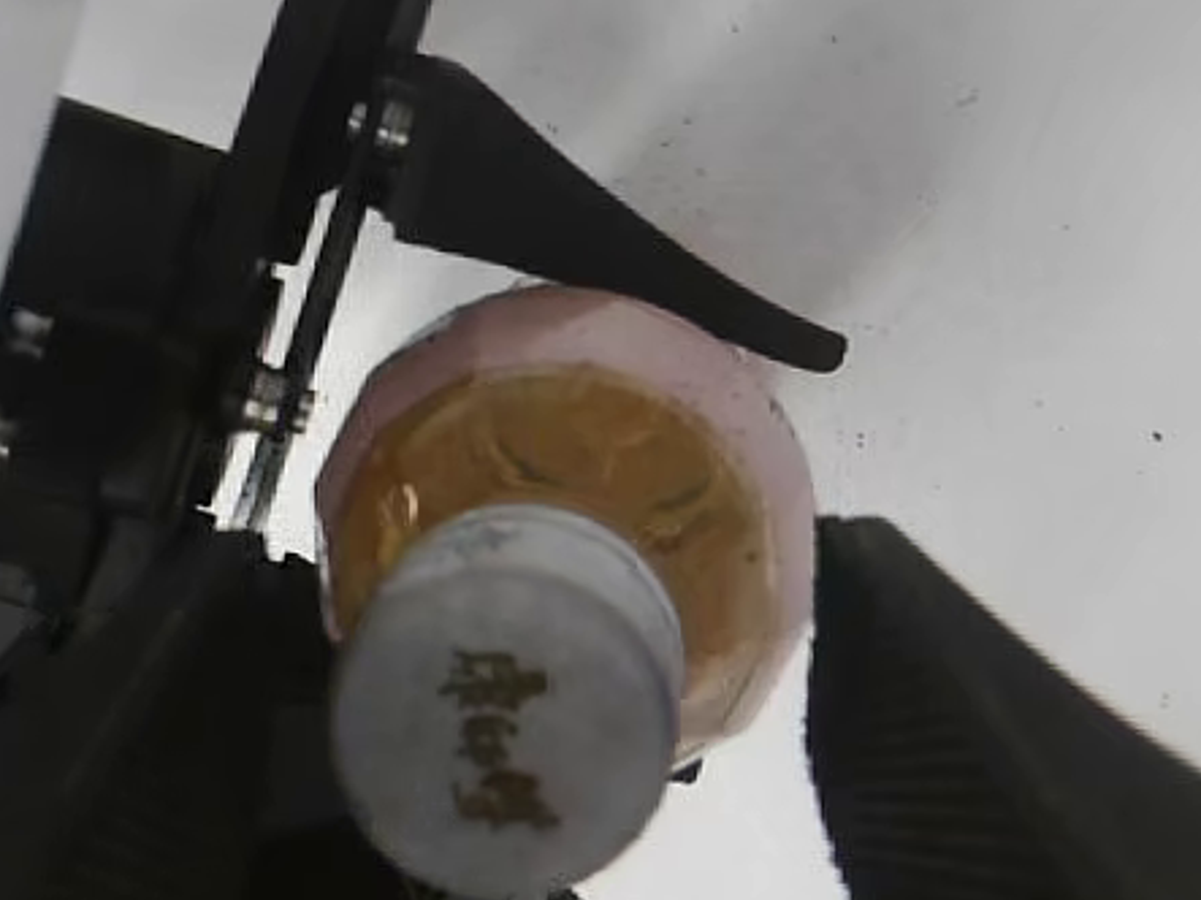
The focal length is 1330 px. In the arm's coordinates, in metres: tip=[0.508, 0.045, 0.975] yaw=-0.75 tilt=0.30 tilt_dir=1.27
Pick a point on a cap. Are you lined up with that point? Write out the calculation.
Cap: at (502, 735)
Where the gripper would land: (543, 624)
Offset right in the picture: about -0.003 m
Offset up in the picture: about -0.006 m
Picture right, in the arm's axes = (cos(yaw), sin(yaw)) = (cos(-0.75), sin(-0.75)) = (0.732, -0.682)
Picture up, in the arm's axes = (-sin(yaw), cos(yaw)) = (0.682, 0.732)
Move = offset right * picture right + offset up * picture up = -0.003 * (0.732, -0.682) + (-0.006) * (0.682, 0.732) = (-0.006, -0.002) m
Target = tip + move = (0.508, 0.045) + (-0.006, -0.002) = (0.502, 0.043) m
Length of the move = sqrt((-0.006)^2 + (-0.002)^2) = 0.006 m
Lined up (within 0.02 m)? 0.006 < 0.02, so yes
